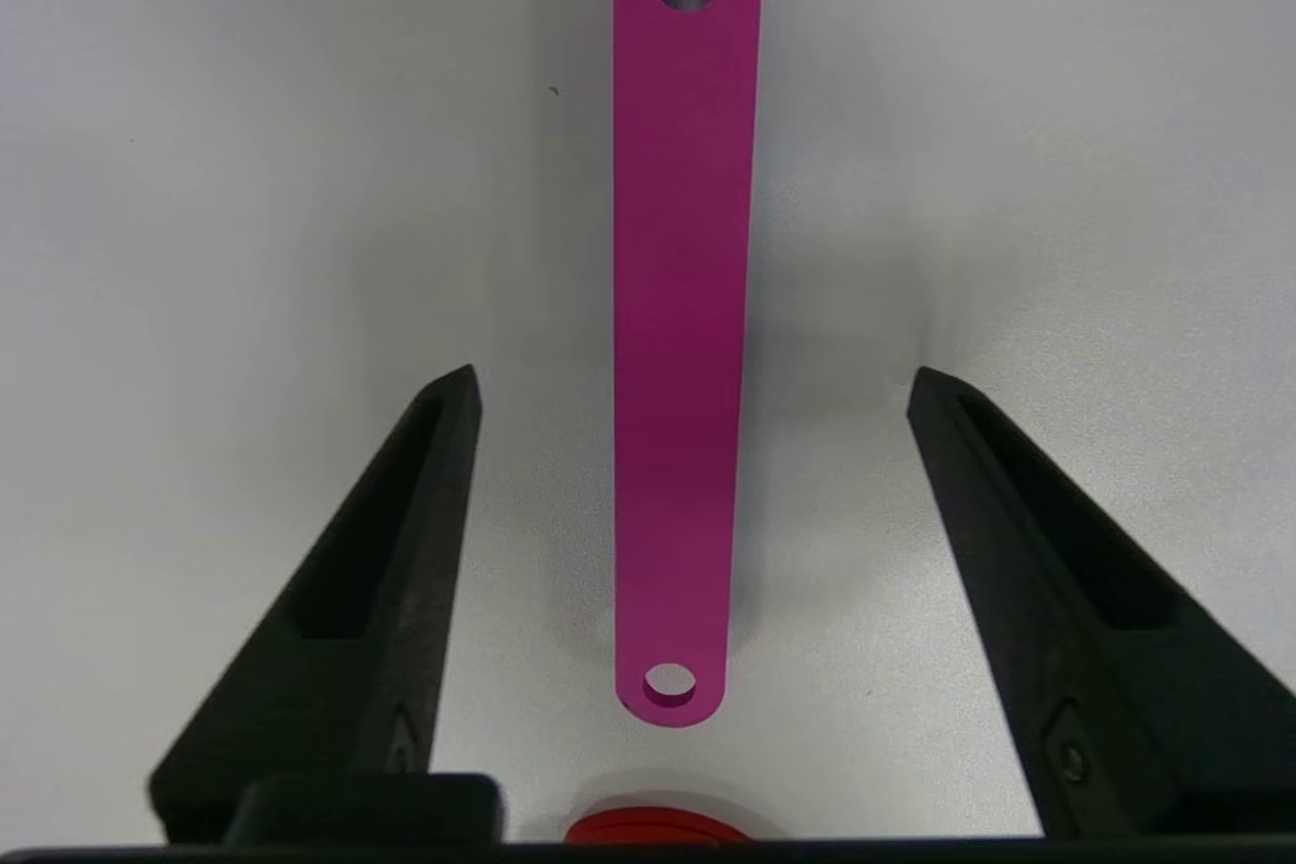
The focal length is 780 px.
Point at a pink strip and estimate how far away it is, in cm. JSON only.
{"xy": [687, 52], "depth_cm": 9.8}
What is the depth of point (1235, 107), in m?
0.11
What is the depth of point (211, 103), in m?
0.13
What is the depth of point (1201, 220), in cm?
11.9
